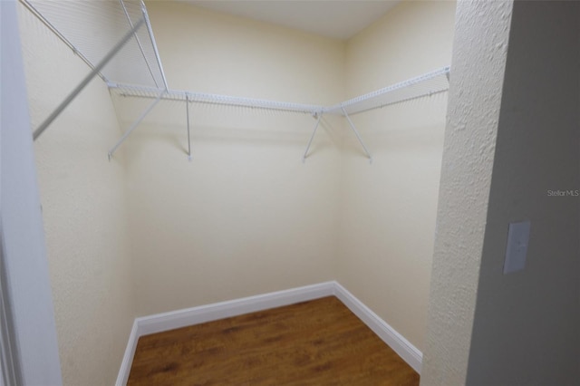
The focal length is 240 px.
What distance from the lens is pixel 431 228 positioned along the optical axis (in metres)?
1.49

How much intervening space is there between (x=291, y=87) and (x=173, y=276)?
5.96 feet

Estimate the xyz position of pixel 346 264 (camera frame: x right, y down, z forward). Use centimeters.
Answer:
(54, 68, 231)

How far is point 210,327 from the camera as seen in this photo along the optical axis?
1951mm

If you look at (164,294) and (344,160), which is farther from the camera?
(344,160)

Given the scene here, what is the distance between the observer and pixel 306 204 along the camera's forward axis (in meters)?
2.24

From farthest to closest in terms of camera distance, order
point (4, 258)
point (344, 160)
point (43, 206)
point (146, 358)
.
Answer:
1. point (344, 160)
2. point (146, 358)
3. point (43, 206)
4. point (4, 258)

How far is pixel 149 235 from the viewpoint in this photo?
5.90ft

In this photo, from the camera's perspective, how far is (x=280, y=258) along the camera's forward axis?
2.22 meters

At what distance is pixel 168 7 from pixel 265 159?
1236 millimetres

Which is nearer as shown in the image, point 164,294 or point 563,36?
point 563,36

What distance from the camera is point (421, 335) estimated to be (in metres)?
1.57

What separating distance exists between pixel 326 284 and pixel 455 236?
6.61ft

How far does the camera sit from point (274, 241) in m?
2.17

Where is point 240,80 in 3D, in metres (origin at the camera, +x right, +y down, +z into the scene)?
(-0.39, -0.88, 1.88)

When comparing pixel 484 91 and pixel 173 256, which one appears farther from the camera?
pixel 173 256

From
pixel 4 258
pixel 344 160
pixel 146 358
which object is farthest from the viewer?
pixel 344 160

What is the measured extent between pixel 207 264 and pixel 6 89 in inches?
72.0

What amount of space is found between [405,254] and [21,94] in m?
1.88

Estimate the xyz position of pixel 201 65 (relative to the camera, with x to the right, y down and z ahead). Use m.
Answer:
(-0.65, -0.93, 1.77)

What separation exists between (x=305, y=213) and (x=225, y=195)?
752 millimetres

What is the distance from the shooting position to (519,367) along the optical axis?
0.65 m

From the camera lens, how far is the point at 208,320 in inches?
79.4
